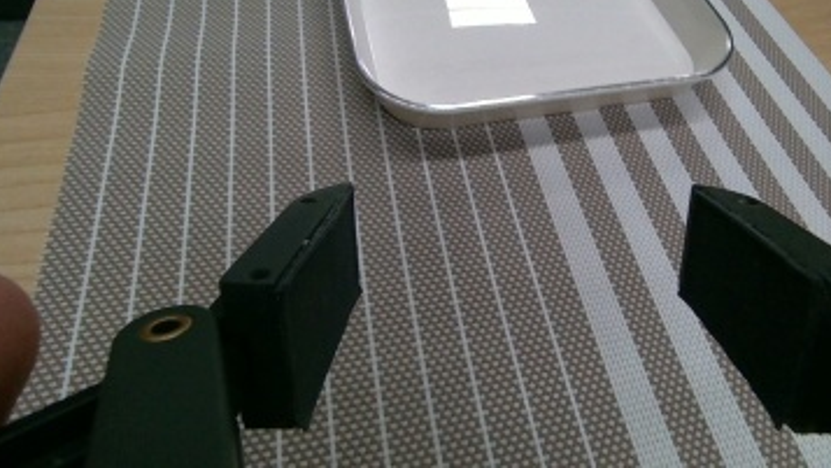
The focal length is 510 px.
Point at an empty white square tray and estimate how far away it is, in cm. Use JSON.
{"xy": [543, 103], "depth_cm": 18.2}
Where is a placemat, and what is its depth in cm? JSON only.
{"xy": [473, 282], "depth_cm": 15.3}
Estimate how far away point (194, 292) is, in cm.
14.3
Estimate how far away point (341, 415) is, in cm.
12.9
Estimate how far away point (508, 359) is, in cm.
14.1
